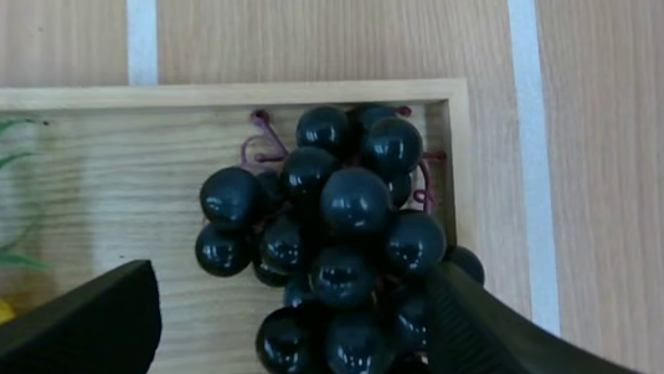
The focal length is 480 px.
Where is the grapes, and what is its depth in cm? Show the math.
Location: (344, 257)
Edges: (312, 277), (375, 277)
Apparent size = 375 - 312 = 63 px
Physical size: about 1.9 cm
Distance from the camera = focal length * physical size / apparent size = 480 * 1.9 / 63 = 14.5 cm
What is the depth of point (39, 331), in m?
0.07
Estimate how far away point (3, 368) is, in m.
0.07
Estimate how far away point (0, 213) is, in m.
0.19
